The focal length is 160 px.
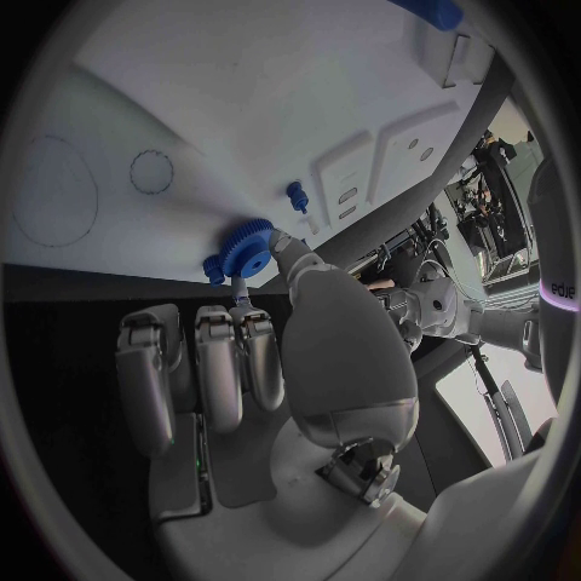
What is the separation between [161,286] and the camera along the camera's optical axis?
5.80 inches

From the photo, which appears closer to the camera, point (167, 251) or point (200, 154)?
point (200, 154)

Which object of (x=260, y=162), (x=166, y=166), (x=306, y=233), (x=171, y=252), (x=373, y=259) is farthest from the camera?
(x=373, y=259)

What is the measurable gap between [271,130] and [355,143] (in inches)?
2.77

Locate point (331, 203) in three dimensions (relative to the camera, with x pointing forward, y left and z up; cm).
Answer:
(15.9, -4.7, 7.3)

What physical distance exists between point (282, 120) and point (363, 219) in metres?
0.263

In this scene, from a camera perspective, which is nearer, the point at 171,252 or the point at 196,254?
the point at 171,252

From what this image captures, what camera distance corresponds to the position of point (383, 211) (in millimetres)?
285

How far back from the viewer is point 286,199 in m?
0.134

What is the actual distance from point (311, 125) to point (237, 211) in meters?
0.073

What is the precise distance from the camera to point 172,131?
0.160 ft

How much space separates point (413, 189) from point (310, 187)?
279mm

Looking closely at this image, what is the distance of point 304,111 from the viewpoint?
0.069m

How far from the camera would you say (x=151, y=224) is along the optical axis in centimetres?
8.2

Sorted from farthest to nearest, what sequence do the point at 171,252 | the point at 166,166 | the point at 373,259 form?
the point at 373,259, the point at 171,252, the point at 166,166

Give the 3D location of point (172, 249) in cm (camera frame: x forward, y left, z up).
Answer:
(11.2, 9.2, 2.6)

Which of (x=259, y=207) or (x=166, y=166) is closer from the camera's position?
(x=166, y=166)

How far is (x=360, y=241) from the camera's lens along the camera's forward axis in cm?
39.8

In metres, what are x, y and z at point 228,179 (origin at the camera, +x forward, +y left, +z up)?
(0.090, 0.036, 0.056)

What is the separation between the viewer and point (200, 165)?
0.235 ft

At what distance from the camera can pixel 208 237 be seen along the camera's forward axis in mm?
127

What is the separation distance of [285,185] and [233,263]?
7.3 cm

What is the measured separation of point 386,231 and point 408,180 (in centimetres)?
29.7
